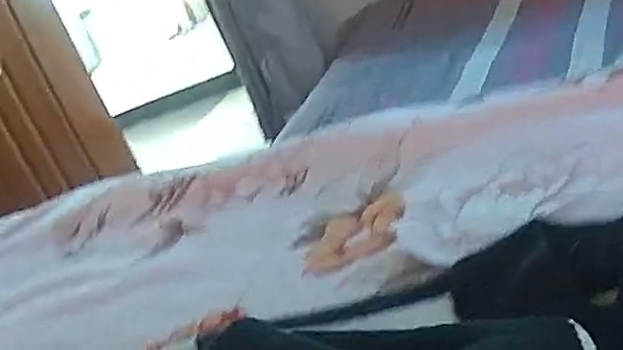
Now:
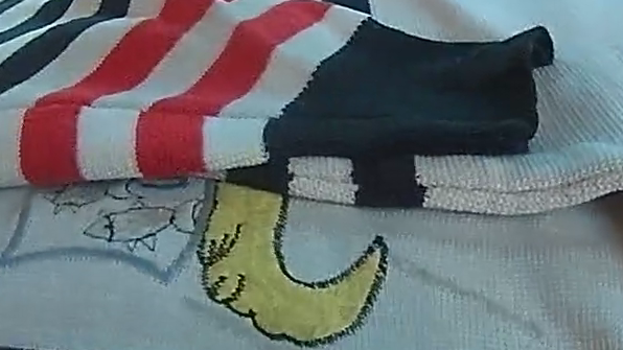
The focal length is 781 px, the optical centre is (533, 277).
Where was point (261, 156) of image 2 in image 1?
out of view
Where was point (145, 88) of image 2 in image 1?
out of view
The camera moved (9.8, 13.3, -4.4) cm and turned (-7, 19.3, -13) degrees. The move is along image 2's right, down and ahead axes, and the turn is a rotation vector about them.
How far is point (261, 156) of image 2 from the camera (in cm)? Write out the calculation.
In image 1: out of view, so can't triangulate
Depth by eye ≈ 20.5 cm
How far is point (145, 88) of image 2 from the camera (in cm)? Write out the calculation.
In image 1: out of view, so can't triangulate
Depth by eye ≈ 22.3 cm
